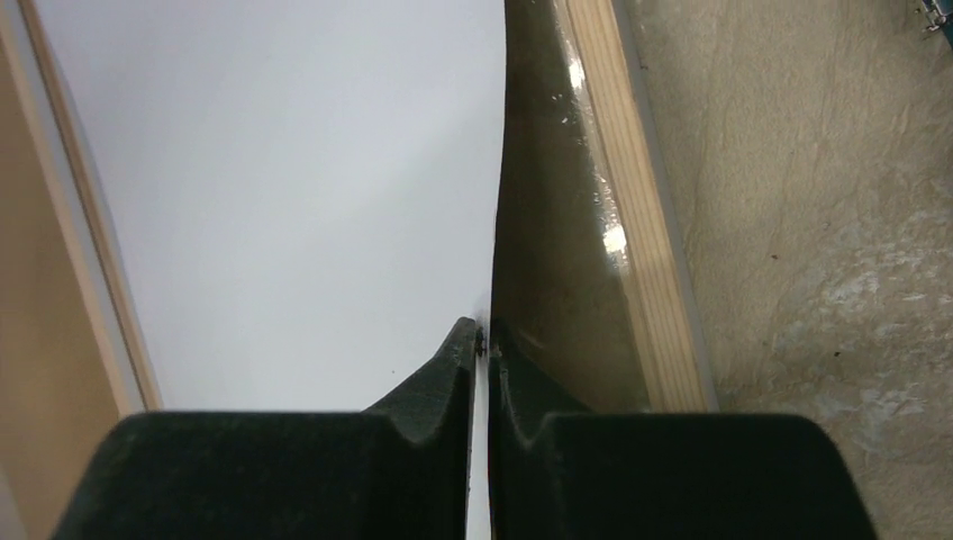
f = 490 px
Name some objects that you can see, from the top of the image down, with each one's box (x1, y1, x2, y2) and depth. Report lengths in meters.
light wooden strip: [556, 0, 717, 412], 0.143 m
light wooden strip: [19, 0, 161, 410], 0.308 m
light wooden strip: [0, 0, 144, 415], 0.315 m
light wooden strip: [0, 4, 142, 539], 0.371 m

